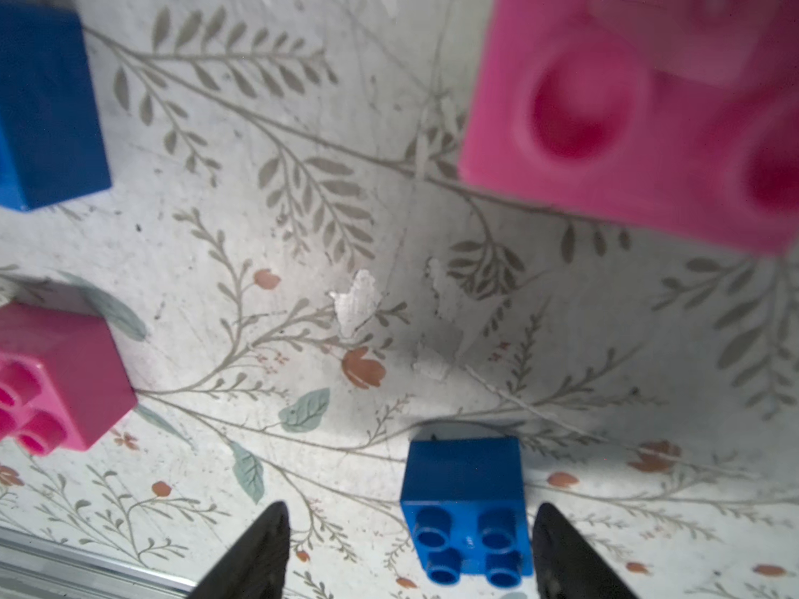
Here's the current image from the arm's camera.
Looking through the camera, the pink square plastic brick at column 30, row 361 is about 8.8 cm away.
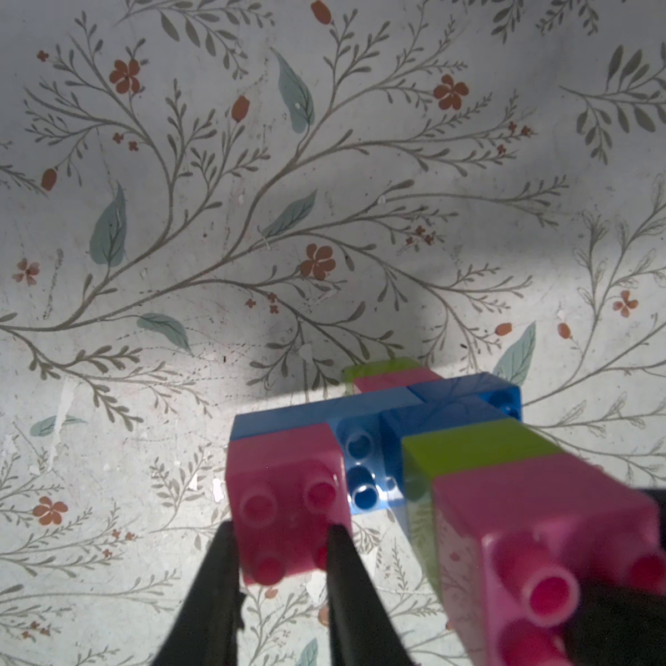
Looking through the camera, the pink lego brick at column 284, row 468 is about 9.6 cm away.
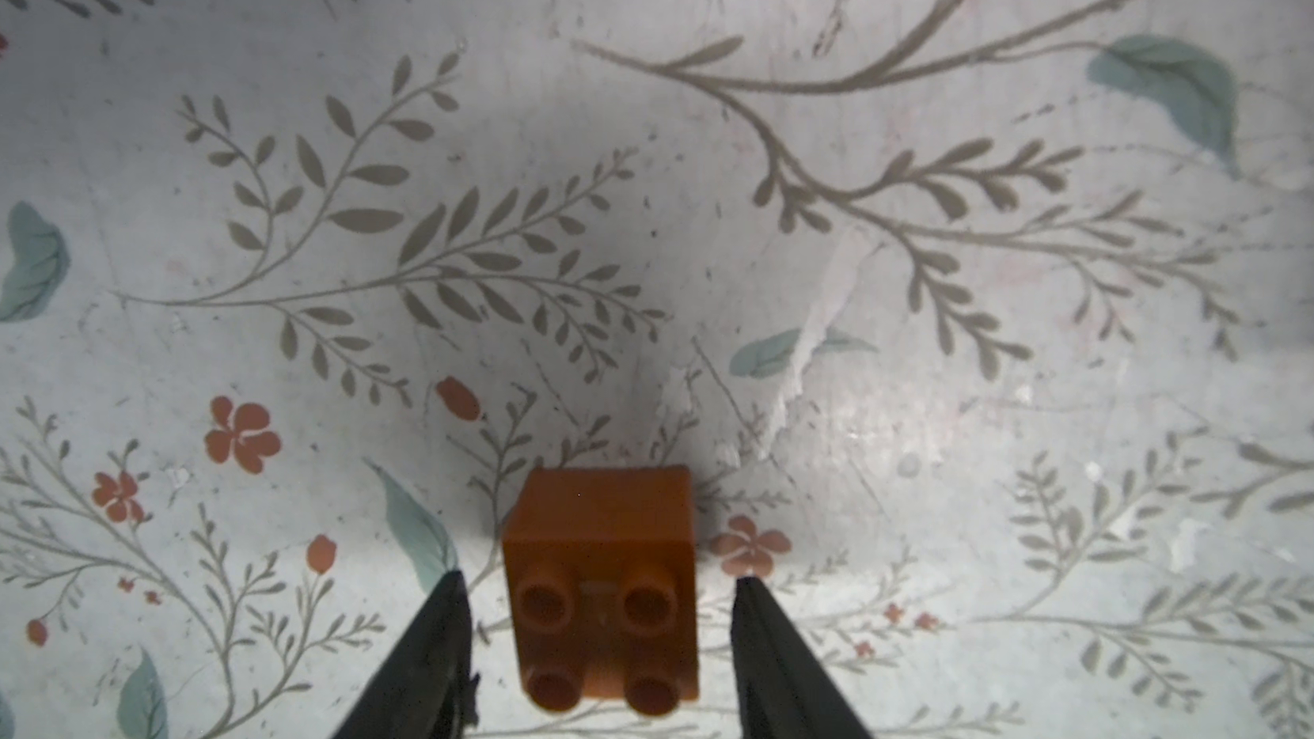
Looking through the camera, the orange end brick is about 8.4 cm away.
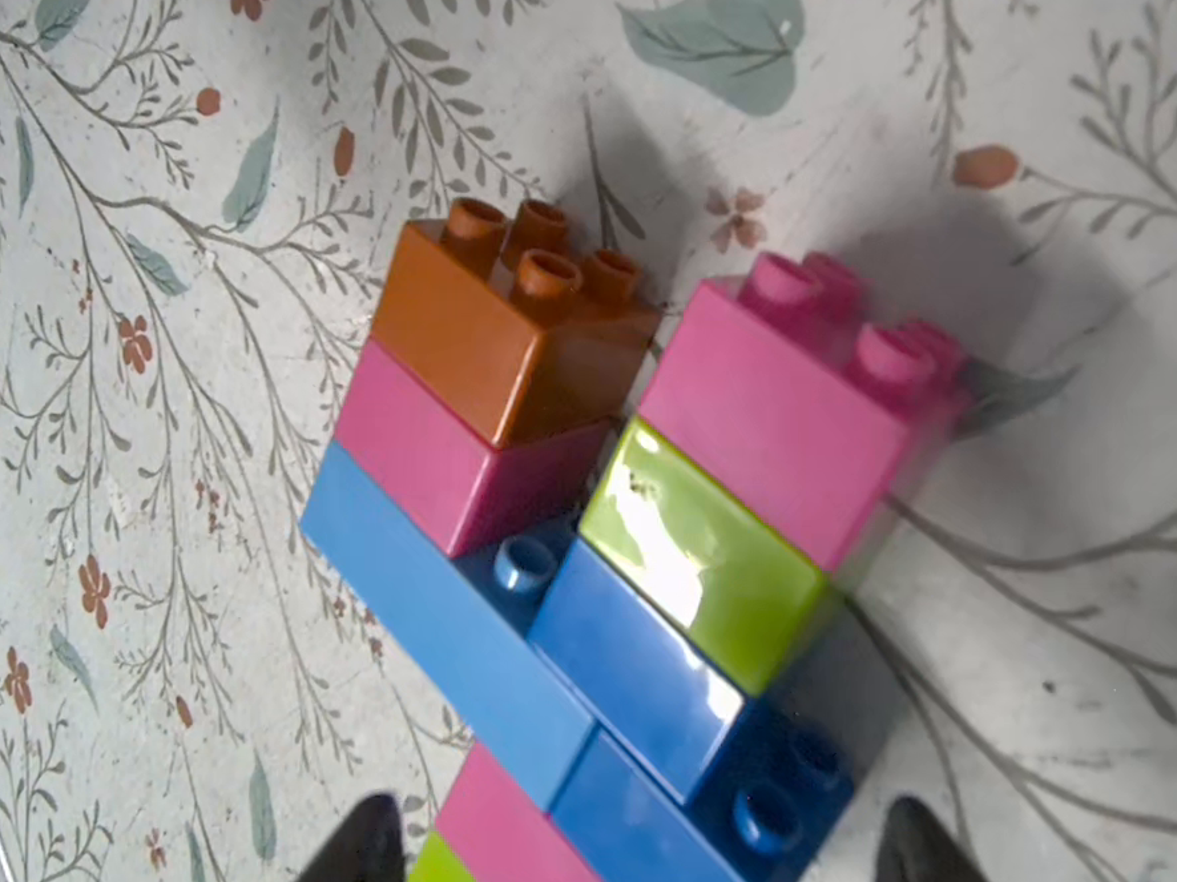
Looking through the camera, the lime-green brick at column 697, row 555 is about 11.6 cm away.
